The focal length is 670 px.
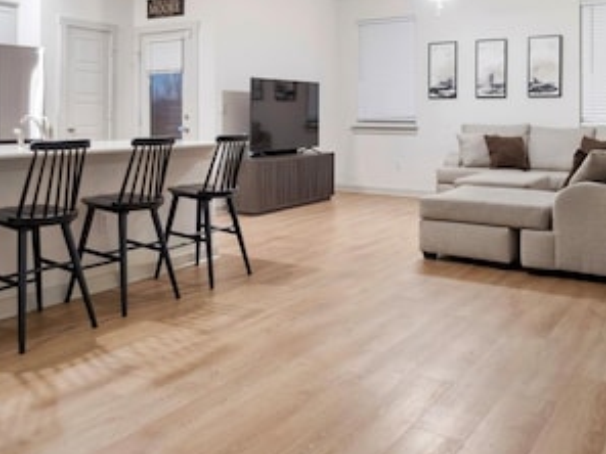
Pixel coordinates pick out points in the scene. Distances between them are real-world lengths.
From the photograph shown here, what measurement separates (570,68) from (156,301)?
238 inches

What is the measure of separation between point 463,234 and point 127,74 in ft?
14.8

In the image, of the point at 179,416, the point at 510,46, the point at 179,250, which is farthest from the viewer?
the point at 510,46

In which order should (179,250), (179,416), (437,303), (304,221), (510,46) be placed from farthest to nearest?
(510,46), (304,221), (179,250), (437,303), (179,416)

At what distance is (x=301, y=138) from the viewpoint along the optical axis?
800 centimetres

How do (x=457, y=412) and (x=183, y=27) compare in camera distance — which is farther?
(x=183, y=27)

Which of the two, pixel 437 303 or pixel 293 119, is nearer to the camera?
pixel 437 303

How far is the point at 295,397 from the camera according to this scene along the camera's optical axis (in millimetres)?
2621

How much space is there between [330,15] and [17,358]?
23.6ft

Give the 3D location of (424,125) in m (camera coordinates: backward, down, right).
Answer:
(-8.78, -1.35, 1.58)

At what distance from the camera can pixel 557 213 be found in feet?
14.9

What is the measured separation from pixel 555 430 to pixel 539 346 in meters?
0.89

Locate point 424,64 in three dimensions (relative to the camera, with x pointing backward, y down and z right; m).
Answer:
(-8.67, -2.14, 1.58)

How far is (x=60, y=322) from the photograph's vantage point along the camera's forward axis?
3.47 meters

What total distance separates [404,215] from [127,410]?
5204 millimetres

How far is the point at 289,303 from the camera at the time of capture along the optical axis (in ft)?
12.8

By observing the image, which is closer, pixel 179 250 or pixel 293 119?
pixel 179 250

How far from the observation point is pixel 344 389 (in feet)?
8.88

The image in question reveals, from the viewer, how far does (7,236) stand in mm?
3452

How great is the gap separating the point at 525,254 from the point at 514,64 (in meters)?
4.19

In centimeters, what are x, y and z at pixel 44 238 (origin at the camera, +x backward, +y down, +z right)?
(-366, 6, -145)

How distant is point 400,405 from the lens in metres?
2.57

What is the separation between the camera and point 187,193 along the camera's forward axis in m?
4.20
